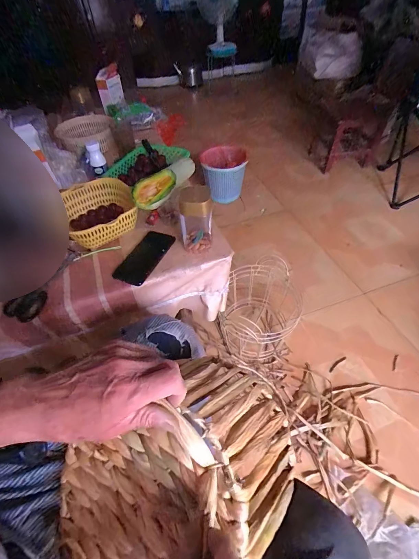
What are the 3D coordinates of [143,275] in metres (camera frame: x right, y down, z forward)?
(-0.146, -0.009, 0.601)

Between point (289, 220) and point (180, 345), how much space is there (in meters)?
1.01

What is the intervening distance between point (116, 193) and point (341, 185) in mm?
1480

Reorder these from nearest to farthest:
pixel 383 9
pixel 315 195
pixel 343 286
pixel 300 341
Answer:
pixel 300 341 → pixel 343 286 → pixel 315 195 → pixel 383 9

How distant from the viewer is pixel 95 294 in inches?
22.75

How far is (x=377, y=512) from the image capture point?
643mm

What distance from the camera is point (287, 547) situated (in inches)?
11.62

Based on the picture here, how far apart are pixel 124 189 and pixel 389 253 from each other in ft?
4.25

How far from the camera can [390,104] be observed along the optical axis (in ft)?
4.93

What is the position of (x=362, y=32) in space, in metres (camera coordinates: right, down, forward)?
(1.046, -1.684, 1.875)

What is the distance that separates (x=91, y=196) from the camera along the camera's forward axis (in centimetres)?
73.5

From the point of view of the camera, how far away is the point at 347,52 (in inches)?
73.11

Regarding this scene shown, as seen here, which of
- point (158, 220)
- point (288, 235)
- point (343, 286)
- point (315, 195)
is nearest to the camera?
point (158, 220)

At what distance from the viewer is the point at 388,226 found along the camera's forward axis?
138.5 cm

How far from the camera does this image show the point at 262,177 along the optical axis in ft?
4.45

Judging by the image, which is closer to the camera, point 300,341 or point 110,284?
point 110,284

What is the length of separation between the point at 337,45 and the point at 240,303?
194.4cm

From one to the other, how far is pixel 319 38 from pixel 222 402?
242.6 centimetres

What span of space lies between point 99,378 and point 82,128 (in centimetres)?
106.2

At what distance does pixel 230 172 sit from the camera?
1.30 m

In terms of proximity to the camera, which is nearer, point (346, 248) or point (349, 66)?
point (346, 248)

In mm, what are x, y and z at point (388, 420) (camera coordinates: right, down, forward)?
(506, 398, 776)

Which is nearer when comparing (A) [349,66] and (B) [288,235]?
(B) [288,235]
